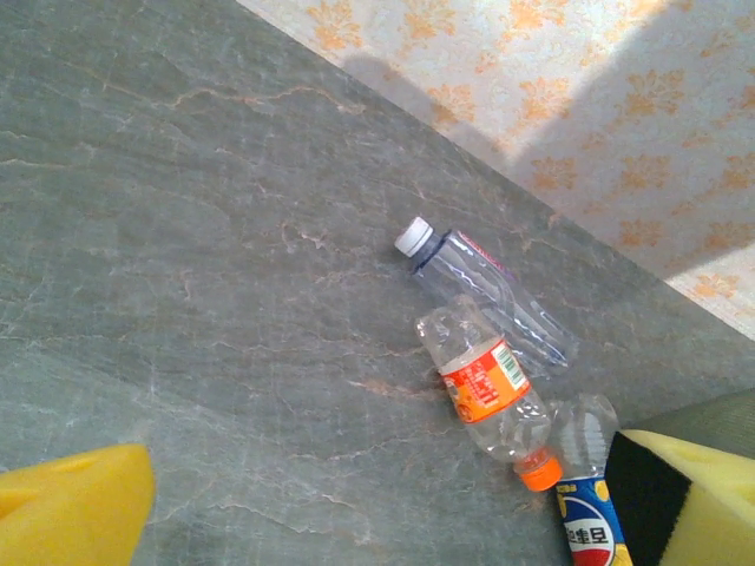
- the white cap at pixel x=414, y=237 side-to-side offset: 29 millimetres right
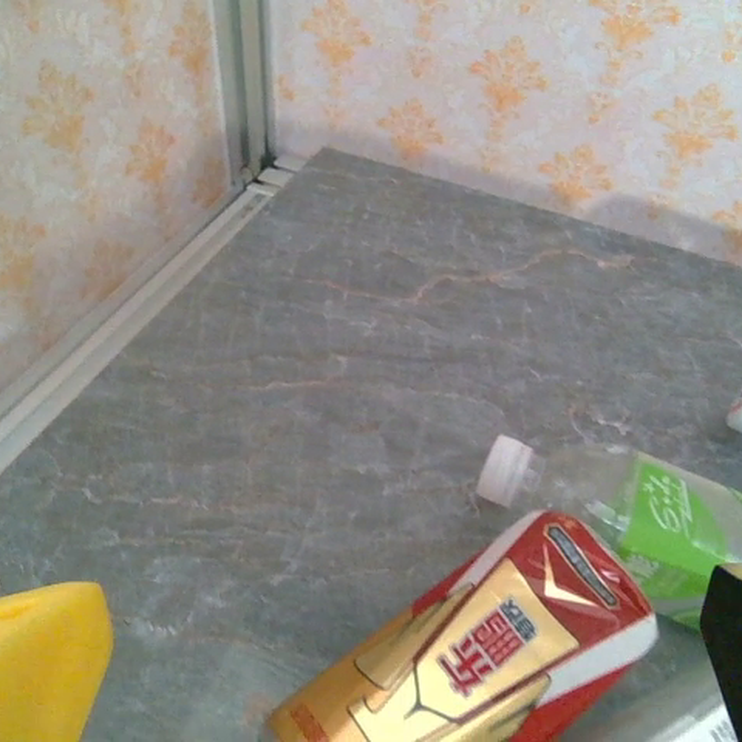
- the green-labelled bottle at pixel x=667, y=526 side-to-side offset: 111 millimetres right
